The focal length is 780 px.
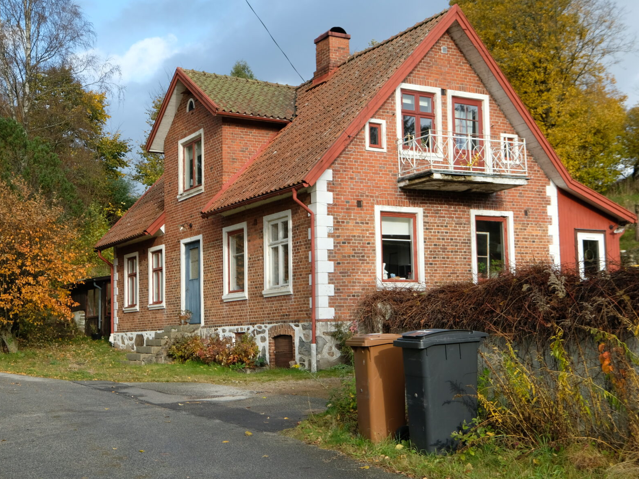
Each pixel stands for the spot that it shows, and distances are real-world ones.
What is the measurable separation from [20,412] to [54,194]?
18497mm

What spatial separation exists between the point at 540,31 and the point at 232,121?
1695cm

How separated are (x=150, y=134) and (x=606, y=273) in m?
18.4

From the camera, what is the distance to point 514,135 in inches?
743

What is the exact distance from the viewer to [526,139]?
19587 millimetres

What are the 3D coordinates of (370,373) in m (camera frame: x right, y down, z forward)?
(0.53, 1.40, 8.12)

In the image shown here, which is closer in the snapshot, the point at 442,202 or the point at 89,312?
the point at 442,202

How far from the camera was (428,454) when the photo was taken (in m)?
7.34

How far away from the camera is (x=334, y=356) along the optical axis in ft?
54.3

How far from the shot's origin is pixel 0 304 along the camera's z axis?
2160 centimetres

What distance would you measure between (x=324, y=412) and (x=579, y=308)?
12.4 ft

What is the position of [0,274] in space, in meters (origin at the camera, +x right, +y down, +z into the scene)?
(-9.17, 1.00, 22.19)

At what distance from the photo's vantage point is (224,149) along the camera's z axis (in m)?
20.3

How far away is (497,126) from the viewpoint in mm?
19472

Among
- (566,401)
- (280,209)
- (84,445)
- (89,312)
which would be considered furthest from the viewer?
(89,312)

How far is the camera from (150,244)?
2454cm

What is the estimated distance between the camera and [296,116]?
21284 millimetres

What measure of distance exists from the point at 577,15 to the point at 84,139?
2572 cm

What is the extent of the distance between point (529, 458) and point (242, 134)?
596 inches

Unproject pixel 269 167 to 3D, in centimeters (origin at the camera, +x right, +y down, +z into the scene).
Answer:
(-123, -175, 1901)

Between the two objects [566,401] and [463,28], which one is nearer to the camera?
[566,401]

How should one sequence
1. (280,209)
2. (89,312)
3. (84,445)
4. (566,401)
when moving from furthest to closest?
(89,312) → (280,209) → (84,445) → (566,401)
